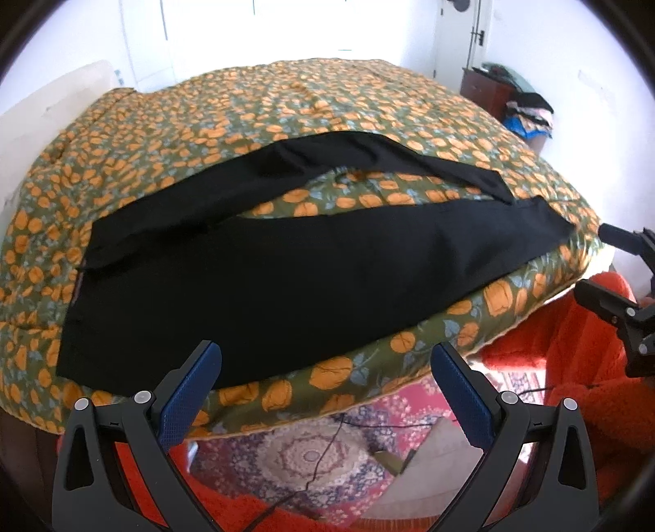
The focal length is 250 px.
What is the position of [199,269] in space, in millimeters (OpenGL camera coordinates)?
(-161, 1, -300)

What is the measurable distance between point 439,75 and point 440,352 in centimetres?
358.1

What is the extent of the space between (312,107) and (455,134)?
1.375 feet

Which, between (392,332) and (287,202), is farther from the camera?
(287,202)

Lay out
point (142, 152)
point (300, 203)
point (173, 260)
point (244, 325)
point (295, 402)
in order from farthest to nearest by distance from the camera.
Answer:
1. point (142, 152)
2. point (300, 203)
3. point (173, 260)
4. point (244, 325)
5. point (295, 402)

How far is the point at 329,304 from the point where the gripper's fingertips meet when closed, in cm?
14.1

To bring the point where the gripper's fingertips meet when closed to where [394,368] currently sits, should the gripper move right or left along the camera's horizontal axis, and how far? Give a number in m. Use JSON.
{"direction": "right", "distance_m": 0.069}

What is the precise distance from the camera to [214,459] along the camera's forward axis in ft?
1.676

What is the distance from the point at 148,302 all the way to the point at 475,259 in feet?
1.406

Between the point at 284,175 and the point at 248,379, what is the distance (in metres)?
0.326

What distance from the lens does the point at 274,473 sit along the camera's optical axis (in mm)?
502

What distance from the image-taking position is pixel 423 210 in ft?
1.158

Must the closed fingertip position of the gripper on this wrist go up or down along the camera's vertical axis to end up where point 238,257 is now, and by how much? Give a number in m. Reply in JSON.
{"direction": "up", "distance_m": 0.051}

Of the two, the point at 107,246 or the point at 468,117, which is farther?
the point at 468,117

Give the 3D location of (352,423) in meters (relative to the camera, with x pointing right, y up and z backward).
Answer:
(0.076, -0.408, -0.585)

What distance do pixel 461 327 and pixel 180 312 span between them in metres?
0.319

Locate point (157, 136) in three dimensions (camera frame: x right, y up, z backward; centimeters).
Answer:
(-54.6, 44.1, -61.3)

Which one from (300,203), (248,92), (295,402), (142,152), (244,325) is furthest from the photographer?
(248,92)

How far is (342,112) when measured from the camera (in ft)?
1.929

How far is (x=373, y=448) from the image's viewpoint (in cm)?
54.3

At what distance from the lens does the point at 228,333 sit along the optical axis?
0.841 feet

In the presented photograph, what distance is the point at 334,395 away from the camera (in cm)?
22.5

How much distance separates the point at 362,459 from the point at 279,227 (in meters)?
0.609

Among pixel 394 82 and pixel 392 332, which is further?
pixel 394 82

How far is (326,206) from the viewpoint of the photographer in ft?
1.217

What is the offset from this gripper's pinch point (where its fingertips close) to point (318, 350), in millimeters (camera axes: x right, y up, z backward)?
(-6, -47, -118)

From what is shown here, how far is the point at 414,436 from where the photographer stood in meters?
0.555
